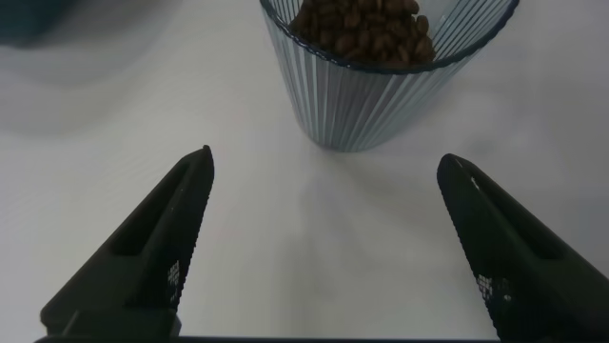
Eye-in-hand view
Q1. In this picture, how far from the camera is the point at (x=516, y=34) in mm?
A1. 209 millimetres

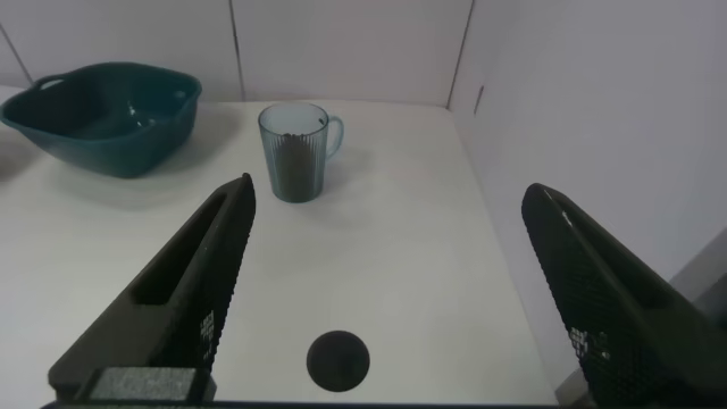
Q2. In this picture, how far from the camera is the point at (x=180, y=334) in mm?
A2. 74 millimetres

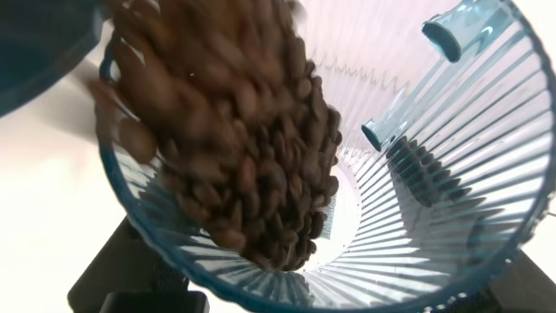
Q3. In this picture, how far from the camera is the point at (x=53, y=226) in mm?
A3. 208 millimetres

